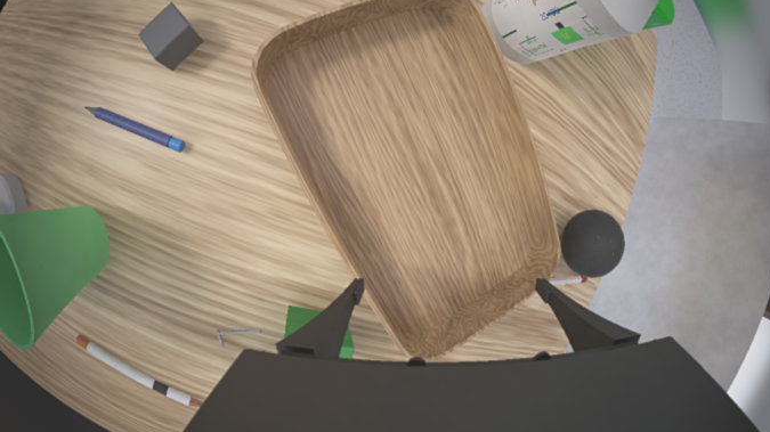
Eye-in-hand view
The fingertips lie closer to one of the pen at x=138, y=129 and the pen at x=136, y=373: the pen at x=138, y=129.
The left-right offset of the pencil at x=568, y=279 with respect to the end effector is 0.139 m to the right.
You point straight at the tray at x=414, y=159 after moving 0.021 m to the left and 0.059 m up.
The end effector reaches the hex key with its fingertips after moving 0.152 m to the left, 0.055 m down and 0.014 m forward.
